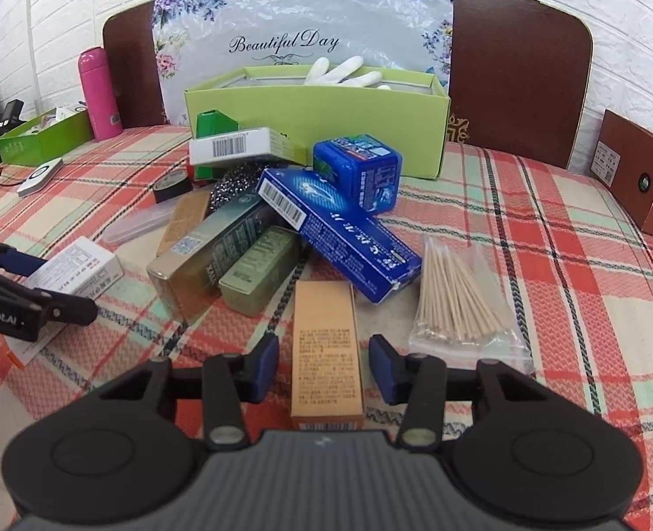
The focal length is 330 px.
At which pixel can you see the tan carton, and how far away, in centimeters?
(327, 355), 14.5 centimeters

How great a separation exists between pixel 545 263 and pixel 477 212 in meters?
0.083

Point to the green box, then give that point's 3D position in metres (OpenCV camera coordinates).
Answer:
[322,108], at (-0.004, -0.151, 0.289)

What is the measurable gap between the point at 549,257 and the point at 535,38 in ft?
1.035

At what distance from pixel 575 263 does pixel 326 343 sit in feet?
0.771

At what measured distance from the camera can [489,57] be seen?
1.095ft

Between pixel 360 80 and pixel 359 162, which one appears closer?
pixel 359 162

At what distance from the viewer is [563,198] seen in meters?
0.301

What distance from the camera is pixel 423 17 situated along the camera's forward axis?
12.84 inches

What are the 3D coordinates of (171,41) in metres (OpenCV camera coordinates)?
(-0.260, -0.378, 0.413)

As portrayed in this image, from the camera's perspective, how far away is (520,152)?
40.1cm

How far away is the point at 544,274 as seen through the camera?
0.218 m

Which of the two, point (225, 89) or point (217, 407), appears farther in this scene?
point (225, 89)

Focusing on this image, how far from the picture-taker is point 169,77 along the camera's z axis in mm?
461

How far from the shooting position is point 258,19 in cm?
37.6

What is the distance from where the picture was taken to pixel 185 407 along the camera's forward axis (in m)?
0.133

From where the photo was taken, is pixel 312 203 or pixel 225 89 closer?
pixel 312 203

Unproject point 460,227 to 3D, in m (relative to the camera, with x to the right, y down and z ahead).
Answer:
(0.114, -0.032, 0.264)

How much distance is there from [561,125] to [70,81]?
101.4cm
